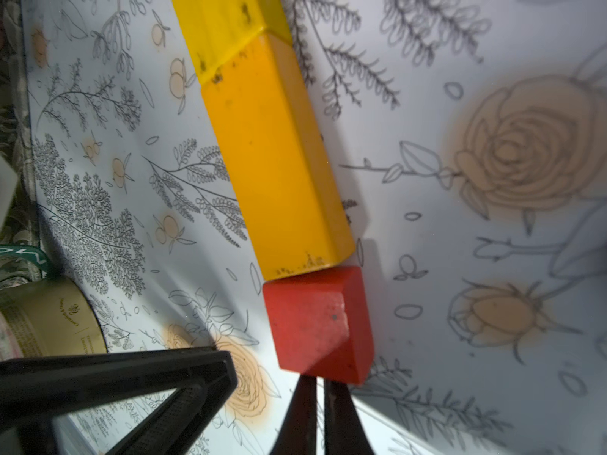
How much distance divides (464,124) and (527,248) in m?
0.03

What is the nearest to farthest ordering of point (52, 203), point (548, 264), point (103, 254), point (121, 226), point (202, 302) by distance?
1. point (548, 264)
2. point (202, 302)
3. point (121, 226)
4. point (103, 254)
5. point (52, 203)

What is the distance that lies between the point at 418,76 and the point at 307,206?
42mm

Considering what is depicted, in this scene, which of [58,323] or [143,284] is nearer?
[143,284]

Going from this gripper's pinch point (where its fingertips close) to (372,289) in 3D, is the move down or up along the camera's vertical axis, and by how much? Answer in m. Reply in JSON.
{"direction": "up", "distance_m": 0.032}

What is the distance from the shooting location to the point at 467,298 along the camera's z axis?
0.07 m

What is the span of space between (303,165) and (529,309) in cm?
6.6

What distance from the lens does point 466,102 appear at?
5.9 centimetres

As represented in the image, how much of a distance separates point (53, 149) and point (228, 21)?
0.614ft

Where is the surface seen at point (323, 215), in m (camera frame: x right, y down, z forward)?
(0.006, -0.003, 0.069)

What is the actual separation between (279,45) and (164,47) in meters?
0.07

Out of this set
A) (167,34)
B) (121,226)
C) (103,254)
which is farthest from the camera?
(103,254)

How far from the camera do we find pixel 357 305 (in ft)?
0.25

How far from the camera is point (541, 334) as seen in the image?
60mm

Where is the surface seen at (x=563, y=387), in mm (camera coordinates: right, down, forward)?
(65, 37, 60)

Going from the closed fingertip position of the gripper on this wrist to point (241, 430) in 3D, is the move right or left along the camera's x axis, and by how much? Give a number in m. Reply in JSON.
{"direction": "left", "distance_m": 0.039}

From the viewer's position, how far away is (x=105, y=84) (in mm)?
136

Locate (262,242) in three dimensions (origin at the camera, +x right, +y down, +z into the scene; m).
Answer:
(-0.012, 0.005, 0.081)

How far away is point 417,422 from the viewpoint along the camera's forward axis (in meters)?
0.08

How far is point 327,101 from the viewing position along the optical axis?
7.7 centimetres

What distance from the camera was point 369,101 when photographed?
0.07 m

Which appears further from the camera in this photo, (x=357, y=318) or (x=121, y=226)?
(x=121, y=226)

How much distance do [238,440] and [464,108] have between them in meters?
0.17

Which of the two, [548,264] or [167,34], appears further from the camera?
[167,34]

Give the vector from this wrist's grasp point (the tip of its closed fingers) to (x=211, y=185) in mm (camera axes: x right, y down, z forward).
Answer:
(-45, -68, 16)

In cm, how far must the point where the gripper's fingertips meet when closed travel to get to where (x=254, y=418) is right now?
6.0

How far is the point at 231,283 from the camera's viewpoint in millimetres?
117
